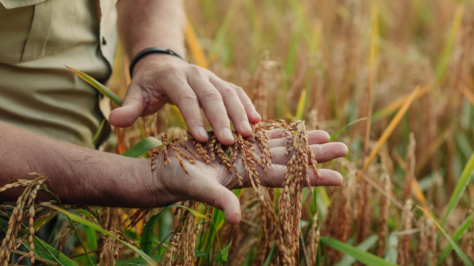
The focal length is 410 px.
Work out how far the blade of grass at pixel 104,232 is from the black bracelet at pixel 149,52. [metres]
I'd say 0.249 m.
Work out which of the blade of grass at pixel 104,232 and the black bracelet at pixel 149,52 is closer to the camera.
Going with the blade of grass.
